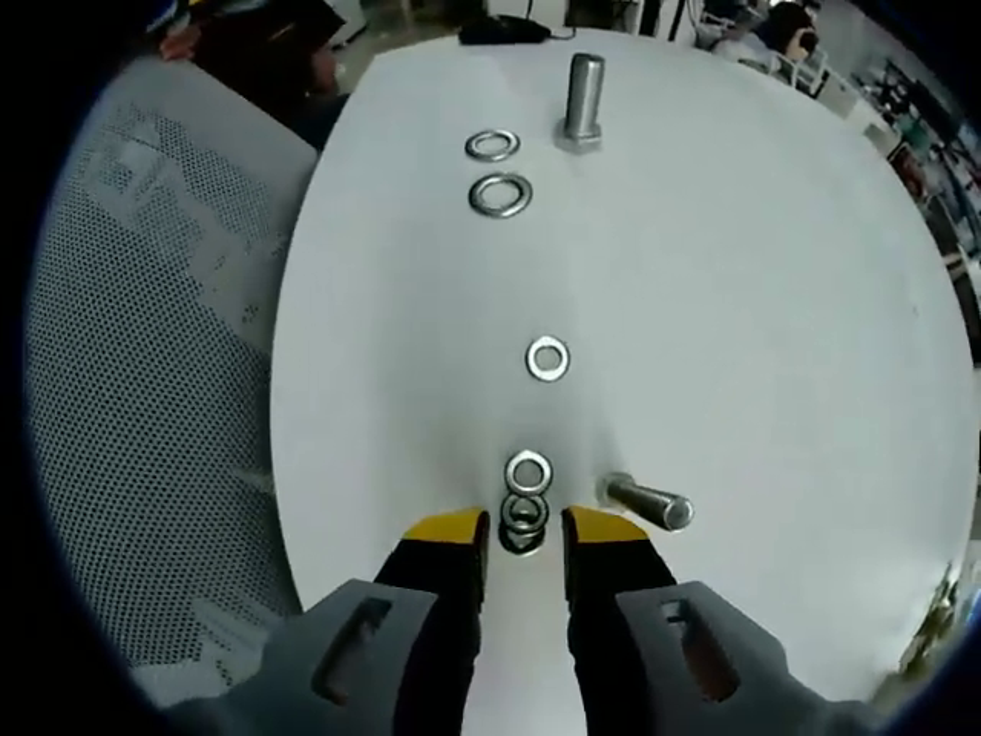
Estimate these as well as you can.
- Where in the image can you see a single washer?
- 547,359
